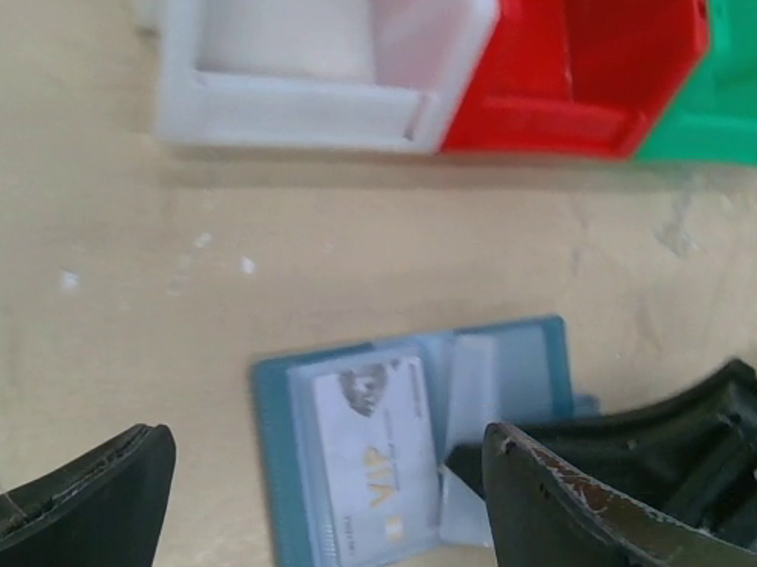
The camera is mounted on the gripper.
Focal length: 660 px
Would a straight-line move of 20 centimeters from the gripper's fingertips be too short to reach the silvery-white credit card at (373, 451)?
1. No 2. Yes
1. No
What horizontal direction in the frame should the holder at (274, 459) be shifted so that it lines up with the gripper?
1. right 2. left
1. right
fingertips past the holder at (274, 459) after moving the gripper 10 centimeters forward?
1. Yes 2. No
1. Yes
